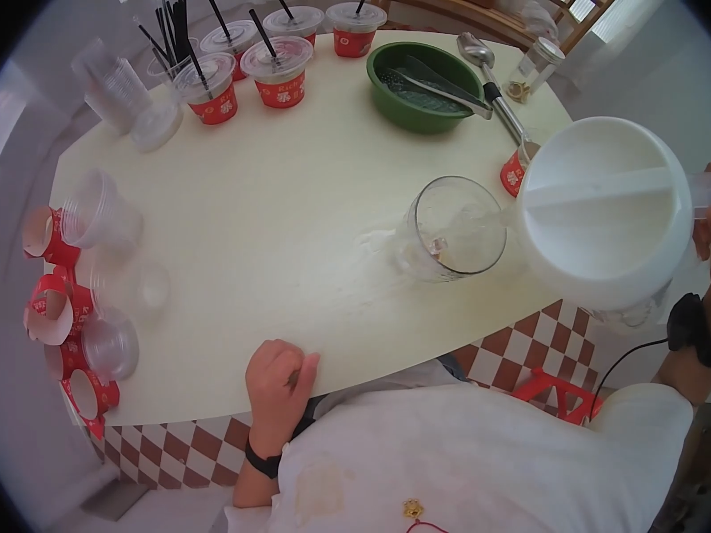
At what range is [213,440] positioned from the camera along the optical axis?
2.581 feet

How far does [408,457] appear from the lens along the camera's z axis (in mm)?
183

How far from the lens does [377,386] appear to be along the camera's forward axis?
1.174 ft

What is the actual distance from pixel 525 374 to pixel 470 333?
1.093 metres

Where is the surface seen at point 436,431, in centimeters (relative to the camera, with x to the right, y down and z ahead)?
(7.0, 14.5, 20.1)

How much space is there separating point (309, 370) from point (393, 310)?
12.1cm

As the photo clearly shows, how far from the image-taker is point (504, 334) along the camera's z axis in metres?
1.087

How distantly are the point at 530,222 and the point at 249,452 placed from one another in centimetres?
36.3

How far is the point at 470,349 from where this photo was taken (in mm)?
1060

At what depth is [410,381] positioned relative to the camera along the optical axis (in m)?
0.350

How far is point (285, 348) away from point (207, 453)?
1.058 meters

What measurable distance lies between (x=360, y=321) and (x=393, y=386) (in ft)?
0.386

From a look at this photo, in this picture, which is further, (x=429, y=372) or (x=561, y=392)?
(x=561, y=392)

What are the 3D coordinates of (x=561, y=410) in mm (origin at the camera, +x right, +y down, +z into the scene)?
(985, 685, 893)

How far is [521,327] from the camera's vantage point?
1106 mm

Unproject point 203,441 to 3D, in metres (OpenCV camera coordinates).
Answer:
(-0.633, 0.706, 0.817)

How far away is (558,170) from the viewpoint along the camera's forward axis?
13.5 cm

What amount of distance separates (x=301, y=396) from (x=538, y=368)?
1.328 metres

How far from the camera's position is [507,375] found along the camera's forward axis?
3.464 feet
